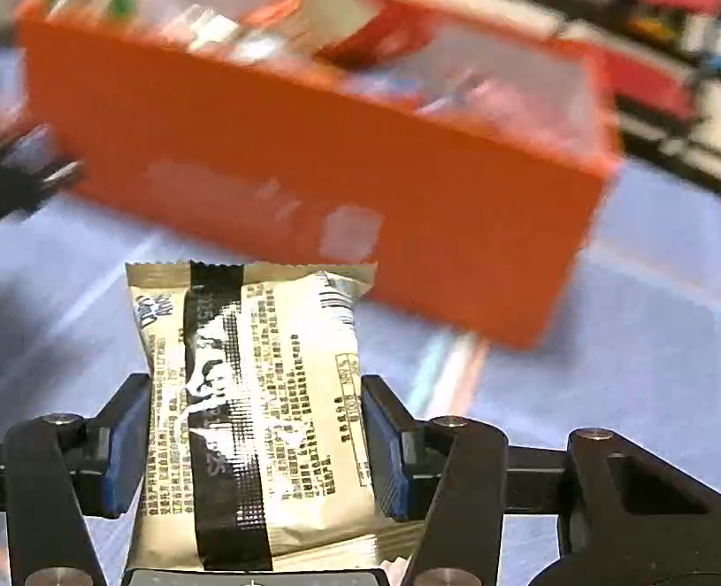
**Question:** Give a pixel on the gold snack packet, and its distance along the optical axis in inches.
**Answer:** (x=256, y=419), 4.9 in

